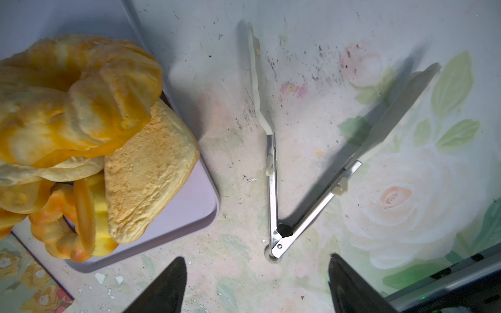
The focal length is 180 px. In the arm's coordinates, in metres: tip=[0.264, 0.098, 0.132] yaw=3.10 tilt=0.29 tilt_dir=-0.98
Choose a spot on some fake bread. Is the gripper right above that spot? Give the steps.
Fake bread: at (81, 122)
Spot straight below the gripper: (268, 190)
Offset right in the image ≈ -0.117 m
Offset up in the image ≈ 0.069 m
Image right, in the arm's axes = (cos(yaw), sin(yaw)) = (cos(3.10), sin(3.10)) = (-0.999, 0.042)
Image up, in the arm's axes = (-sin(yaw), cos(yaw)) = (-0.042, -0.999)
Move = offset right × image right + offset up × image up = -0.117 × (-0.999, 0.042) + 0.069 × (-0.042, -0.999) = (0.114, -0.074) m
Target = tip + move = (0.264, 0.098) + (0.114, -0.074) = (0.378, 0.024) m
Length of the move = √(0.114² + (-0.074)²) = 0.136 m
Lined up (within 0.02 m)? 0.136 ≥ 0.02, so no
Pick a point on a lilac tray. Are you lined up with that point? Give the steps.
Lilac tray: at (190, 222)
Spot straight below the gripper: (268, 190)
Offset right in the image ≈ -0.105 m
Offset up in the image ≈ -0.054 m
Image right, in the arm's axes = (cos(yaw), sin(yaw)) = (cos(3.10), sin(3.10)) = (-0.999, 0.042)
Image up, in the arm's axes = (-sin(yaw), cos(yaw)) = (-0.042, -0.999)
Move = offset right × image right + offset up × image up = -0.105 × (-0.999, 0.042) + (-0.054) × (-0.042, -0.999) = (0.107, 0.050) m
Target = tip + move = (0.264, 0.098) + (0.107, 0.050) = (0.371, 0.148) m
Length of the move = √(0.107² + 0.050²) = 0.118 m
Lined up (within 0.02 m)? 0.118 ≥ 0.02, so no
